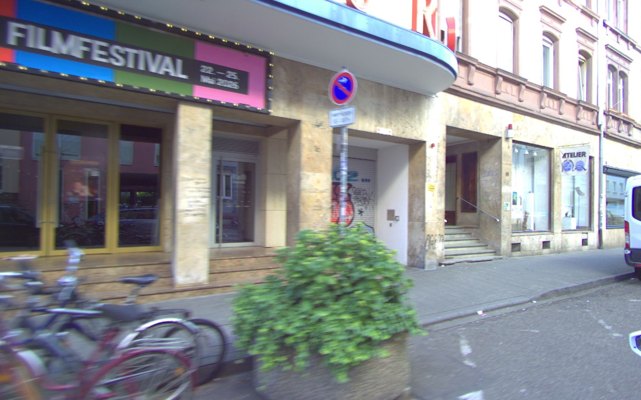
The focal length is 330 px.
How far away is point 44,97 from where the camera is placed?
18.7 ft

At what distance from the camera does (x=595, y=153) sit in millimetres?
12896

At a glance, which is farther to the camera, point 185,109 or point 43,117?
point 43,117

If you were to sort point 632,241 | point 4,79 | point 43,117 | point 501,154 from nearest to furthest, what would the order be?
point 4,79
point 43,117
point 632,241
point 501,154

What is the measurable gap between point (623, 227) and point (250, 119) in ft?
29.2

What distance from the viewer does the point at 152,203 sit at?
7.93m

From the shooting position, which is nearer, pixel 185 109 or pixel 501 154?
pixel 185 109

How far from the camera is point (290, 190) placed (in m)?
6.40

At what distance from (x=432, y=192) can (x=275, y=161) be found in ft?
12.6

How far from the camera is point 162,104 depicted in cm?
553

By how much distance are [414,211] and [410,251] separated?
95cm

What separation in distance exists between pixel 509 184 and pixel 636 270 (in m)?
4.00

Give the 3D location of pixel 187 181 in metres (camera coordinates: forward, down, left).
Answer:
(5.23, -0.28, 2.08)

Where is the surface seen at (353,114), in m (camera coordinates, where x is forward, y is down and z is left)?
(4.30, -1.06, -0.43)

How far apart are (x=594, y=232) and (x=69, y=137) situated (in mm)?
23790

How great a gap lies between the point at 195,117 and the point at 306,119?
202cm

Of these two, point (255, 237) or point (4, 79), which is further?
point (255, 237)

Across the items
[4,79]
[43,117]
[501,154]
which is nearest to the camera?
[4,79]

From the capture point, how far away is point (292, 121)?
21.1 ft

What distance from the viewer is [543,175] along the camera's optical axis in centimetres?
1147

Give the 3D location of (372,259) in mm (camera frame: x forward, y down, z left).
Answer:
(9046, 1563, -1420)

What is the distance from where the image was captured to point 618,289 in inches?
270

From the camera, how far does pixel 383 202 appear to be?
9012mm
